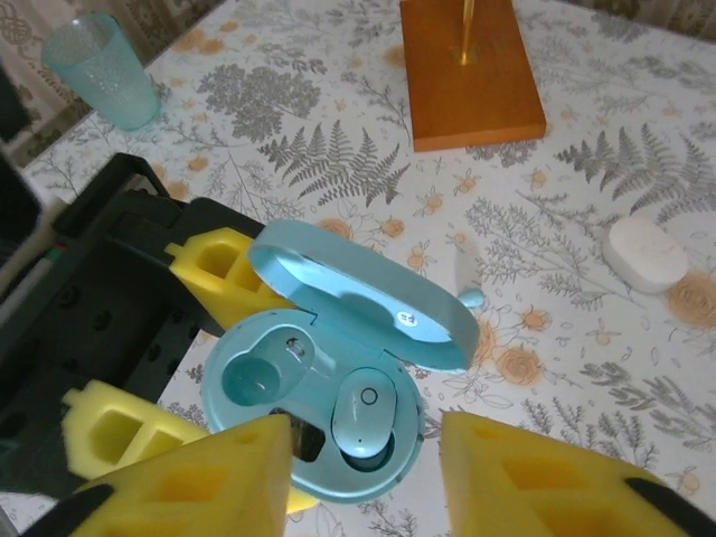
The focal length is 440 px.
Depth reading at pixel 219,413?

It's 0.11 meters away.

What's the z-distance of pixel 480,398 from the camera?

Looks like 0.31 meters.

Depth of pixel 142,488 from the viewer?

I'd estimate 0.06 meters.

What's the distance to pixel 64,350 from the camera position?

0.12 meters, roughly.

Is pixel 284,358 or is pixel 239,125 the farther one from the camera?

It would be pixel 239,125.

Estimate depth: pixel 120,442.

Close to 0.11 meters.

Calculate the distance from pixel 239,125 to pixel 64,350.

0.40 meters or so.

